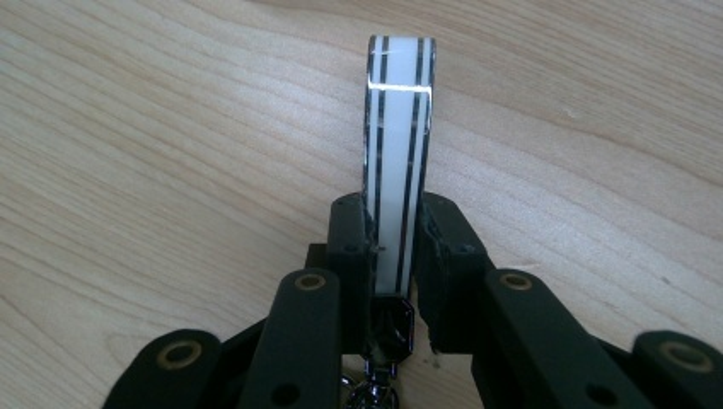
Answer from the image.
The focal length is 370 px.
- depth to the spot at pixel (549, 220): 4.4 in
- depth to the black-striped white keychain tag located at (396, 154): 3.3 in
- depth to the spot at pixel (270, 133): 4.7 in
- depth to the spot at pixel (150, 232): 4.7 in
